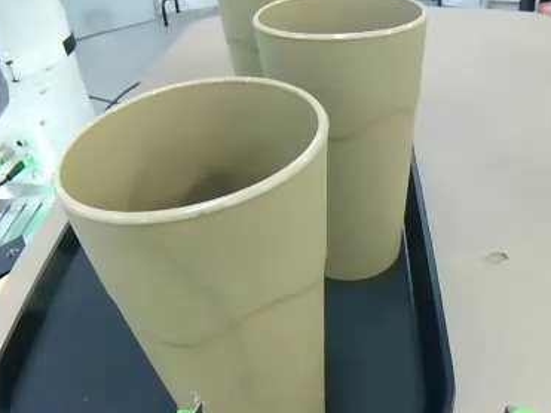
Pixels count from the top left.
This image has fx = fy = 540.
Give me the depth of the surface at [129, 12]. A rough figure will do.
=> About 3969 mm.
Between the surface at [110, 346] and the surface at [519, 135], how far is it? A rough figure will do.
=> Close to 378 mm.
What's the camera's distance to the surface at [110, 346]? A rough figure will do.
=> Around 305 mm.
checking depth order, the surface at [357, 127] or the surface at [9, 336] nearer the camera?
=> Should be the surface at [357, 127].
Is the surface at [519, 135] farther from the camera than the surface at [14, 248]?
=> no
